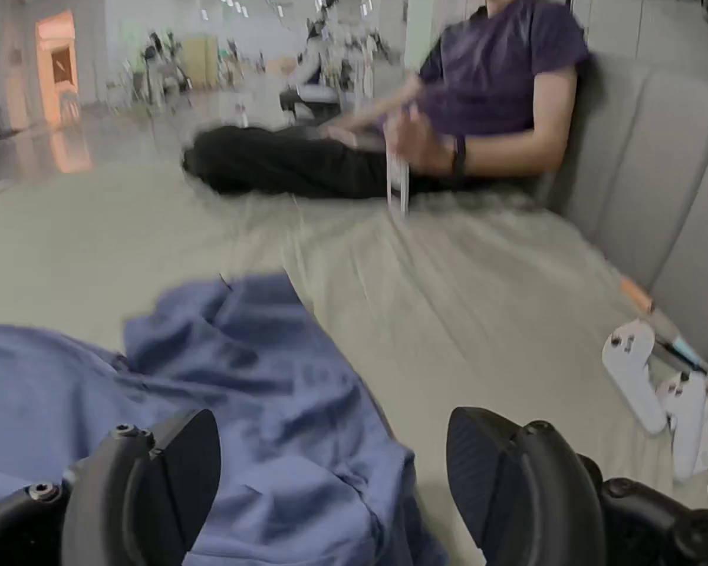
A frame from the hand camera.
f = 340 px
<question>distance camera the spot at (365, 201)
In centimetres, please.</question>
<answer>Roughly 59 centimetres.</answer>
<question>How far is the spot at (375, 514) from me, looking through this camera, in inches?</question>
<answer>Roughly 7 inches.</answer>
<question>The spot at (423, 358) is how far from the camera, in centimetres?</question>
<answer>Roughly 31 centimetres.</answer>
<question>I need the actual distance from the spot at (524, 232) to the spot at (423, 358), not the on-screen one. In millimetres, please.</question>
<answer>Roughly 352 millimetres.</answer>
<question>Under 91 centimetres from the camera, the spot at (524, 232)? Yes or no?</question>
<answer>Yes.</answer>
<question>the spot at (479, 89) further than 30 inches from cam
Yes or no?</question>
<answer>No.</answer>
